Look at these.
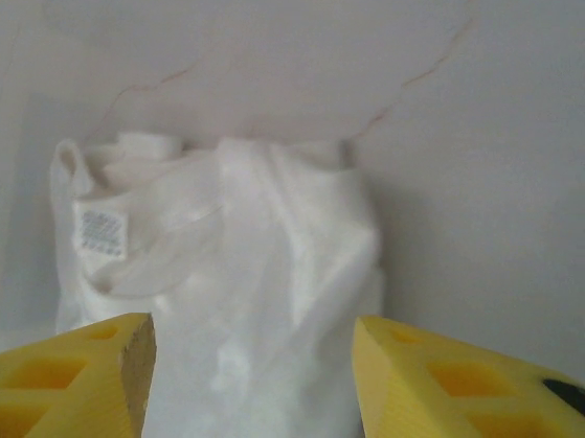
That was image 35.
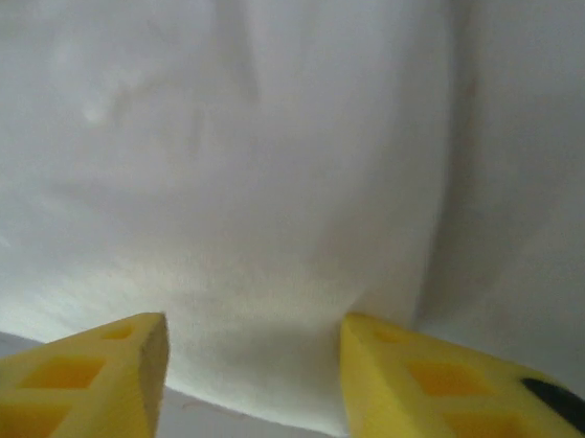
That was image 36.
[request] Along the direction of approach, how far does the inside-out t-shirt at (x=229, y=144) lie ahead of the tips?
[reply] 0.024m
